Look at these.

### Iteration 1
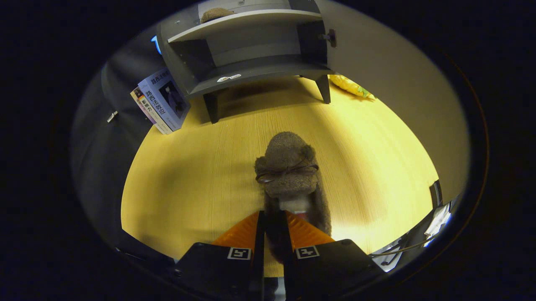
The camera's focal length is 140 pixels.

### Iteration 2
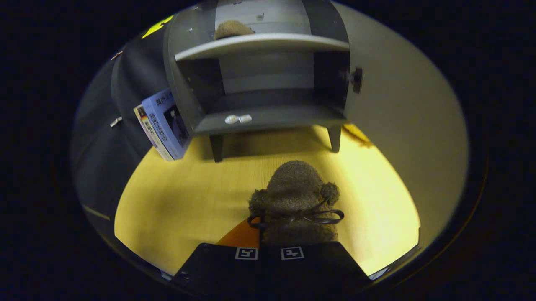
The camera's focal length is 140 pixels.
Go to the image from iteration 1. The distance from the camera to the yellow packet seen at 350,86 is 32.5 centimeters.
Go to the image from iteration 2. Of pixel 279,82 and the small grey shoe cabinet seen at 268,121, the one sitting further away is pixel 279,82.
